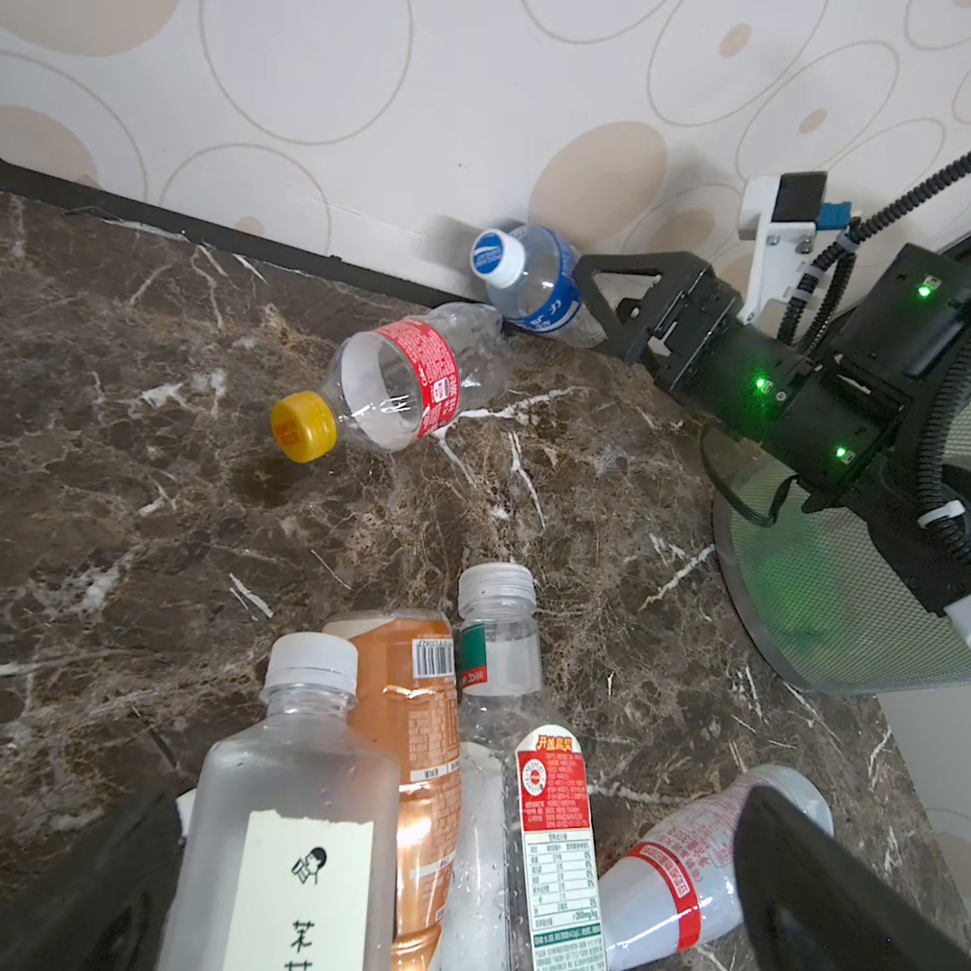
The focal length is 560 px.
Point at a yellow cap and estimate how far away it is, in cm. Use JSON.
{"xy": [302, 416], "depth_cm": 25.7}
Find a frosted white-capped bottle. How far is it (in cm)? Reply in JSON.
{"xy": [279, 925], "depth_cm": 13.5}
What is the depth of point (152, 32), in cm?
26.2
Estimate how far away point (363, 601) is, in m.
0.289
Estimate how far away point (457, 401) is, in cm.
31.8
